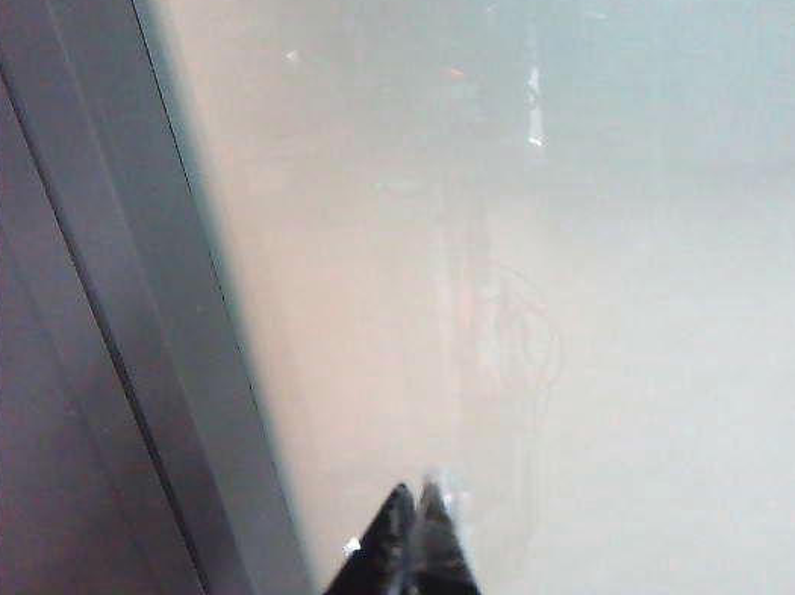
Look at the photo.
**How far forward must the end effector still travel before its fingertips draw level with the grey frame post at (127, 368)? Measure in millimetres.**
I'd say 192 millimetres.

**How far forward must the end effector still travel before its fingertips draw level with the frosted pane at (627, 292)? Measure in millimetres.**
I'd say 205 millimetres.

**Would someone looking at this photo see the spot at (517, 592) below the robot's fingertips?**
Yes.

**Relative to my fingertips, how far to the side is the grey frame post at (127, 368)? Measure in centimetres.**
About 17.2 centimetres left, I think.

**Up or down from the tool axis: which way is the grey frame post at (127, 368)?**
Move down.

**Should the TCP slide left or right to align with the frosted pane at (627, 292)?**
It's right for the frosted pane at (627, 292).

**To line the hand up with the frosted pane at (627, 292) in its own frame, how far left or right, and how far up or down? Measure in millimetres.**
It's 74 millimetres right and 117 millimetres down in the gripper's frame.

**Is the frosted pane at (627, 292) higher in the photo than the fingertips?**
Yes.

